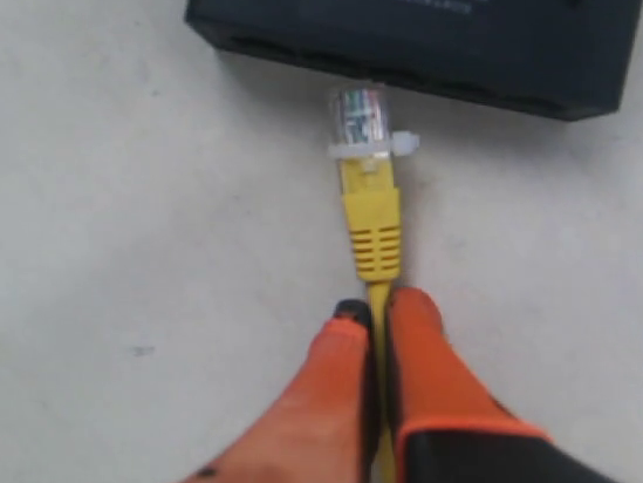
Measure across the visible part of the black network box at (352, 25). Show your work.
True span ~ 7.9 cm
Endpoints: (191, 25), (636, 25)
Span in pixels = 636 - 191 = 445 px
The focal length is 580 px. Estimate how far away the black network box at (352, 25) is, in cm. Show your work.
Depth = focal length * true span / span in pixels = 580 * 7.9 / 445 = 10.3 cm
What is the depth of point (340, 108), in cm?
10.9
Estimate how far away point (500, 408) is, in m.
0.077
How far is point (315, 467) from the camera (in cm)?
6.3
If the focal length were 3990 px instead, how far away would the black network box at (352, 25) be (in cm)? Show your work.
Depth = focal length * true span / span in pixels = 3990 * 7.9 / 445 = 70.8 cm
